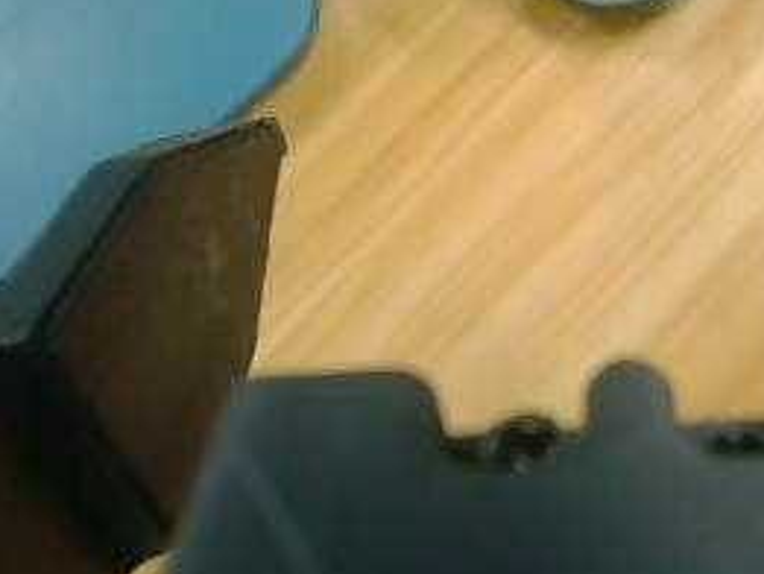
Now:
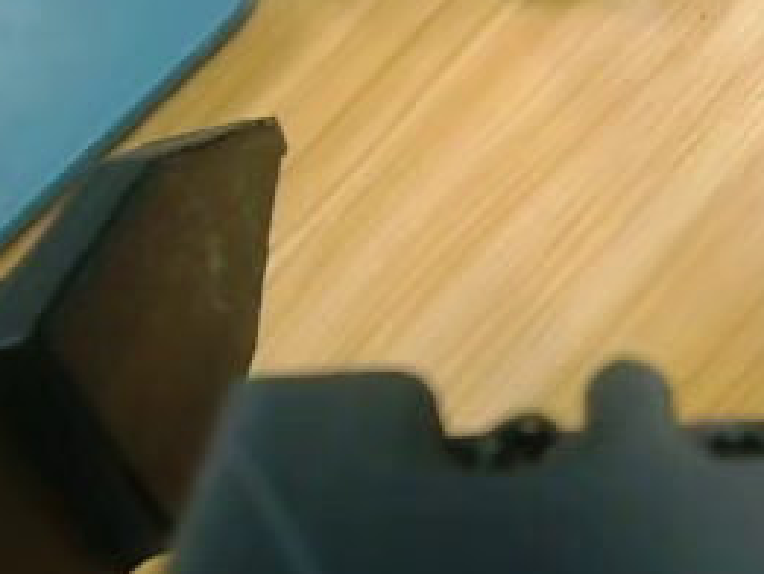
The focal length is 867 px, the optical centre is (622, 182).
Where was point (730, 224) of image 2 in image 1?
[761, 260]
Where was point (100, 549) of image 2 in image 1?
on the gripper
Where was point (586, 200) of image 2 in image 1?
[623, 235]
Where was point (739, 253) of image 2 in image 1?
out of view
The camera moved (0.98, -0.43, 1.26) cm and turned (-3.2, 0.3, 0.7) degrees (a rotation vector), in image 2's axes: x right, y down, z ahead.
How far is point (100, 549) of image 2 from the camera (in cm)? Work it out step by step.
Match in image 1: it moves with the camera, so can't triangulate
Depth by eye: about 8.4 cm
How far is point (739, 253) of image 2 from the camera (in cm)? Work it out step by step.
Match in image 1: out of view, so can't triangulate
Depth by eye: about 26.7 cm
